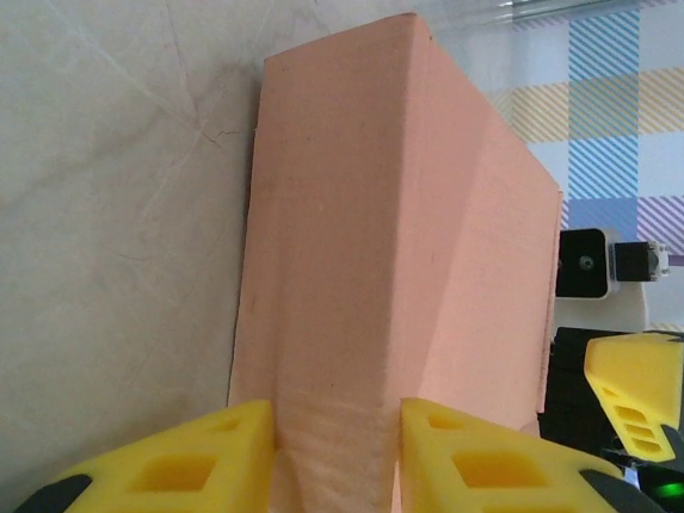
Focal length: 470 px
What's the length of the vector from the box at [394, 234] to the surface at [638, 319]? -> 25.0 centimeters
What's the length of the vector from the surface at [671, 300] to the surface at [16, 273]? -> 77.6 centimeters
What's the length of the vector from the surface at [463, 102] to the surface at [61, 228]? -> 8.7 centimeters
